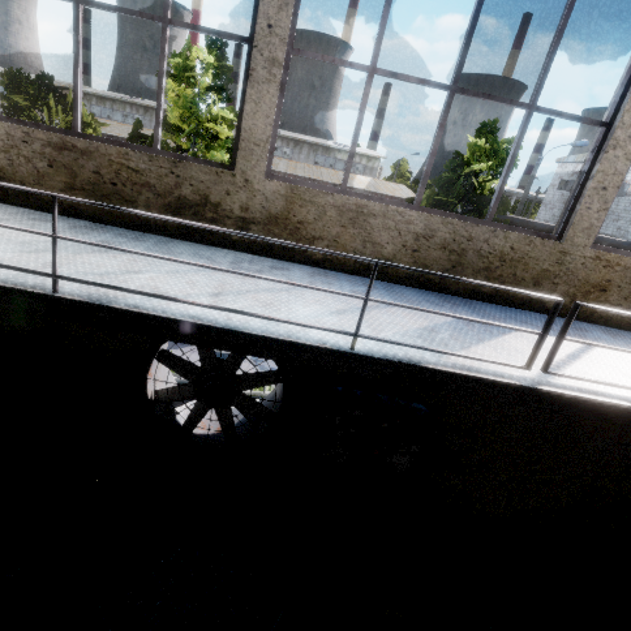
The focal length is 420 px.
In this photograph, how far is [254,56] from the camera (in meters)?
4.55

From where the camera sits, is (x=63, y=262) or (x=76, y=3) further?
(x=76, y=3)

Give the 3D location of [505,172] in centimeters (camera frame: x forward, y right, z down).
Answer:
(519, 220, -166)

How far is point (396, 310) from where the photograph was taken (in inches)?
170

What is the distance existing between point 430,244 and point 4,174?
17.0ft

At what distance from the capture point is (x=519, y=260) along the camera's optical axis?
216 inches

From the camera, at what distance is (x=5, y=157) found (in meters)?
4.68

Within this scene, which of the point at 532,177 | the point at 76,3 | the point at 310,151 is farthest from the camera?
the point at 310,151

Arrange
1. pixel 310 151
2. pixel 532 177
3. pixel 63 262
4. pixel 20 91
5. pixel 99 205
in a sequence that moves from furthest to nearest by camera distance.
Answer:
pixel 310 151, pixel 532 177, pixel 20 91, pixel 63 262, pixel 99 205

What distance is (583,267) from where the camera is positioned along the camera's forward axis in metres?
5.57

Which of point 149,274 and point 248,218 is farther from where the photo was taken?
point 248,218

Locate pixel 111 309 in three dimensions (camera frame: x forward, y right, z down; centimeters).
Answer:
(281, -143, -4)

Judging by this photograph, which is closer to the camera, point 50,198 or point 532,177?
point 50,198

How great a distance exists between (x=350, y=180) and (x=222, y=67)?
11139 mm

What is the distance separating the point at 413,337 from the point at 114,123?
31.5m

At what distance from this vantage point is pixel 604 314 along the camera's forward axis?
19.0 ft

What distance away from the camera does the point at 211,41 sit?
18.7m

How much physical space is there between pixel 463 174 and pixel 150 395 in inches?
767

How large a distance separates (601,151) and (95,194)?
5.92 m

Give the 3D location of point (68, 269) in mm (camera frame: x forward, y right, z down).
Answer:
(3280, -2023, -375)

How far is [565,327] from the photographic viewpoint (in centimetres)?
308

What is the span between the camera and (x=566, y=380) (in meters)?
3.51

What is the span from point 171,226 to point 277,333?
2804 millimetres
